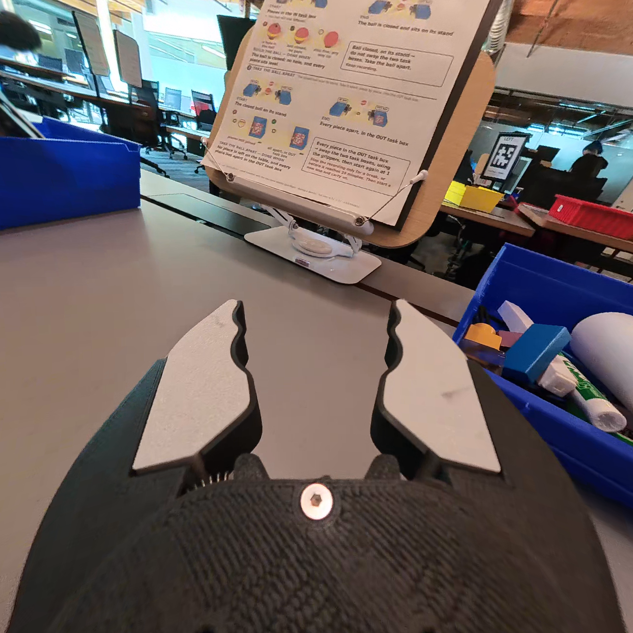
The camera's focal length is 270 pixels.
What's the camera depth reading for the surface at <456, 466>, in m?
Around 0.060 m.
Estimate the camera's range to the surface at <555, 10>. (Unit: m)
4.084 m or so.
What's the distance to the grey table located at <103, 291> from the camera position, in m?
Around 0.276 m.
Does the surface at <252, 384> fall at a range of less than 0.04 m from the camera?
no
How far away does the surface at <73, 167> sit from the point where this was shot, in m?
Maybe 0.365 m.
How much distance separates the camera from the surface at <76, 369>, in m?
About 0.195 m.
How far is the surface at <555, 10> away from the grey table located at <103, 291>, in m?
Straight line: 7.177 m.
Between the surface at <456, 466> and the surface at <252, 384>, how far is it, in m?
About 0.056 m apart.
